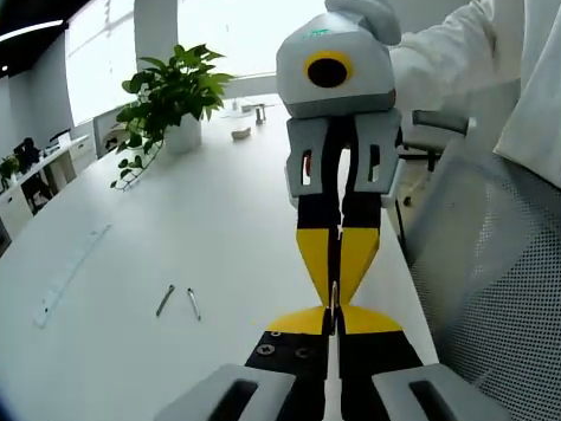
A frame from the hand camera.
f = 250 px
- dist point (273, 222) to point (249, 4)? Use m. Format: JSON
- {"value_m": 2.414}
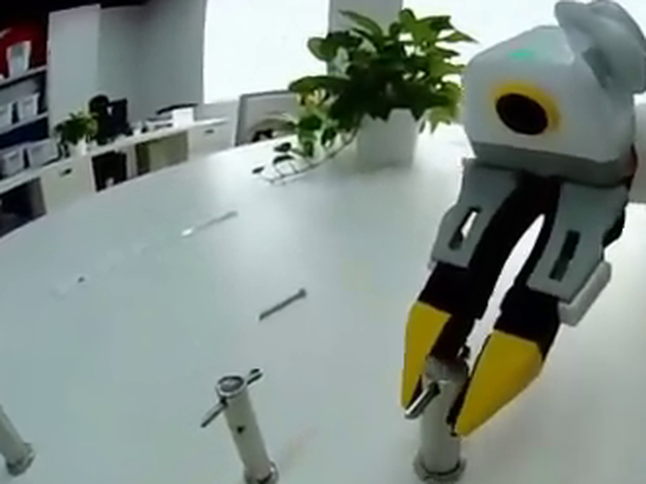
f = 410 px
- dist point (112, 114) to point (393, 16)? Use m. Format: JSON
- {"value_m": 2.431}
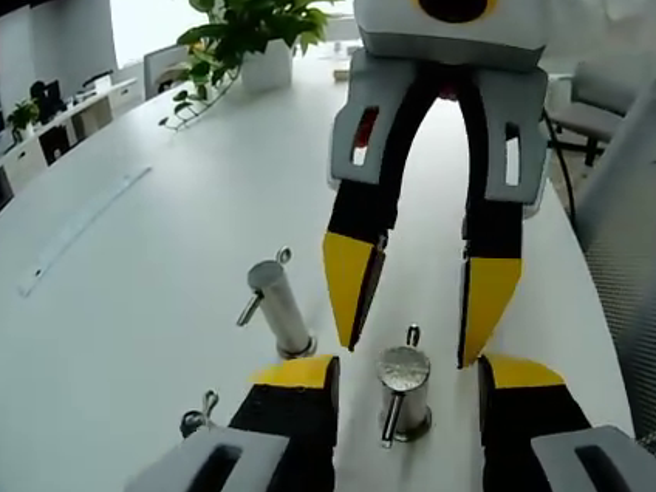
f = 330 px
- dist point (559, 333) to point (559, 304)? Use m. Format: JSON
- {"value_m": 0.026}
